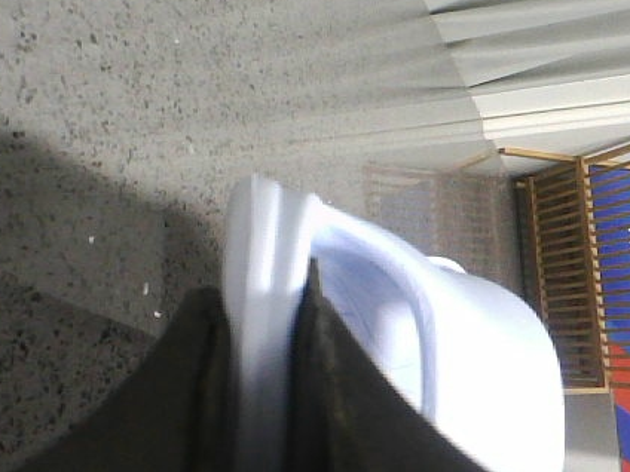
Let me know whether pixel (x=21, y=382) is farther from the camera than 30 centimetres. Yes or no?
No.

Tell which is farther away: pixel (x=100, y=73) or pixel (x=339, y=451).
pixel (x=100, y=73)

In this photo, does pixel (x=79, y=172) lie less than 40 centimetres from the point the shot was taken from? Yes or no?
Yes.

